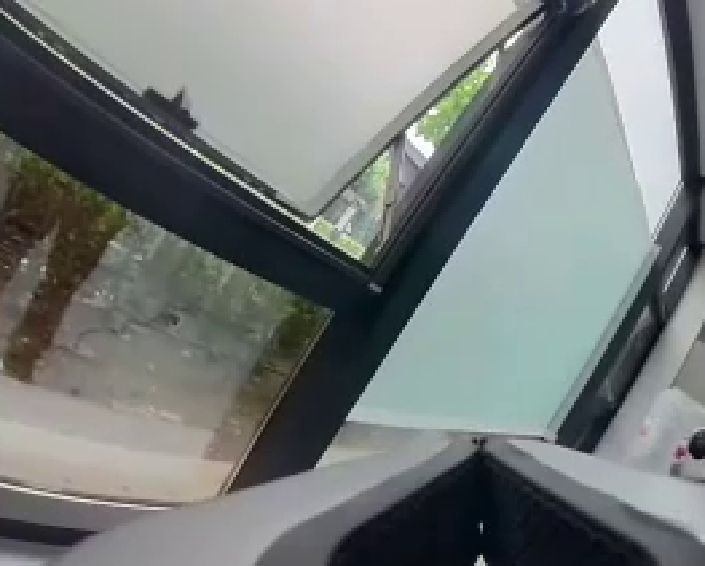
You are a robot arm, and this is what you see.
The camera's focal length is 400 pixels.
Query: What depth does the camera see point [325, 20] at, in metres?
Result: 0.726 m
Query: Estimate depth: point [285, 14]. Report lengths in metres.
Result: 0.701 m
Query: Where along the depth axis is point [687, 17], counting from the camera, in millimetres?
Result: 1035 mm
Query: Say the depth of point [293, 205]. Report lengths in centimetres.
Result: 95.7 cm
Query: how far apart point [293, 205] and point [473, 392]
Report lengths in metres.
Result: 0.879 m
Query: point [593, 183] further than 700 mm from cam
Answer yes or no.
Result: yes
